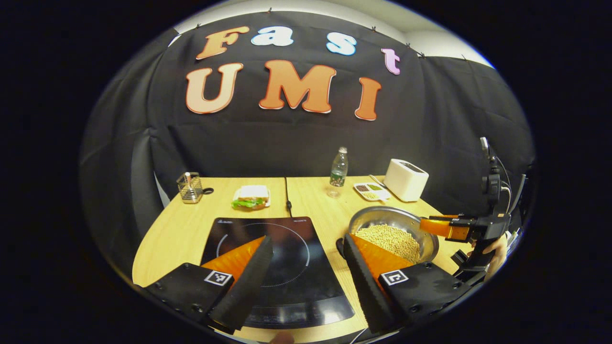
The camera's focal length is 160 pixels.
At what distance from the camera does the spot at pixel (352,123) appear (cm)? 71 cm
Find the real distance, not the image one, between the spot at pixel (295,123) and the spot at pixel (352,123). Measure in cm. 29 cm
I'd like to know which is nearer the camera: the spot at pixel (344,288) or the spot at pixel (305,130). The spot at pixel (344,288)
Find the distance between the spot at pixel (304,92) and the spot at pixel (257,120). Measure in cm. 25 cm
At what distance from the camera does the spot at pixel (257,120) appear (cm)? 60 cm
